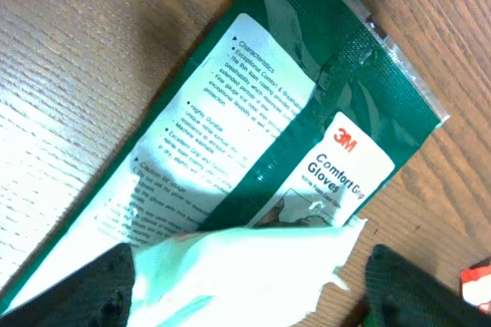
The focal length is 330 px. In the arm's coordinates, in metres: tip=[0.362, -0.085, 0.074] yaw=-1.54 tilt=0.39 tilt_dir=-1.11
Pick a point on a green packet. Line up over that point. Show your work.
Green packet: pixel (295, 112)
Going straight down, the gripper lands at: (195, 176)
Gap right in the picture ≈ 0.051 m
Gap up in the picture ≈ 0.029 m
Picture right, in the arm's axes = (cos(yaw), sin(yaw)) = (cos(-1.54), sin(-1.54)) = (0.031, -1.000)
Picture up, in the arm's axes = (-sin(yaw), cos(yaw)) = (1.000, 0.031)
Move = gap right × picture right + gap up × picture up = 0.051 × (0.031, -1.000) + 0.029 × (1.000, 0.031) = (0.031, -0.050) m
Target = tip + move = (0.362, -0.085) + (0.031, -0.050) = (0.393, -0.135) m
Distance to move = √(0.031² + (-0.050)²) = 0.059 m
Lined up before the move (within 0.02 m)? 0.059 ≥ 0.02, so no
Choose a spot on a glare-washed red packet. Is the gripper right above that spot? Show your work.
Glare-washed red packet: pixel (478, 277)
Going straight down, the gripper lands at: (195, 176)
Gap right in the picture ≈ 0.238 m
Gap up in the picture ≈ -0.124 m
Picture right, in the arm's axes = (cos(yaw), sin(yaw)) = (cos(-1.54), sin(-1.54)) = (0.031, -1.000)
Picture up, in the arm's axes = (-sin(yaw), cos(yaw)) = (1.000, 0.031)
Move = gap right × picture right + gap up × picture up = 0.238 × (0.031, -1.000) + (-0.124) × (1.000, 0.031) = (-0.117, -0.242) m
Target = tip + move = (0.362, -0.085) + (-0.117, -0.242) = (0.245, -0.327) m
Distance to move = √((-0.117)² + (-0.242)²) = 0.269 m
Lined up (within 0.02 m)? 0.269 ≥ 0.02, so no
